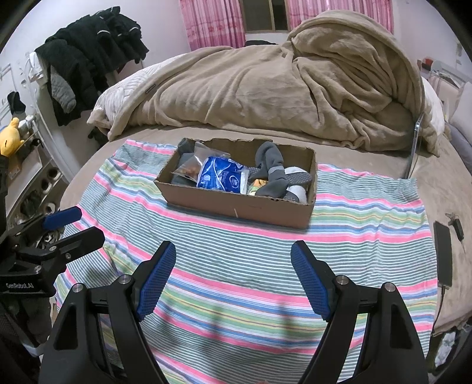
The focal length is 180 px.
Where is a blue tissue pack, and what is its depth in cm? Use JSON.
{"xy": [220, 174], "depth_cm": 25.9}
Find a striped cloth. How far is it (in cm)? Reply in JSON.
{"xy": [233, 316], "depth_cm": 19.2}
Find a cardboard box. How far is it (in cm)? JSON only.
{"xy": [259, 208], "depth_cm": 23.8}
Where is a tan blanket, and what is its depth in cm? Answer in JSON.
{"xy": [341, 83], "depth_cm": 32.7}
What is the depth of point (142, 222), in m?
0.295
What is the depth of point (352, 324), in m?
0.045
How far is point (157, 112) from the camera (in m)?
0.525
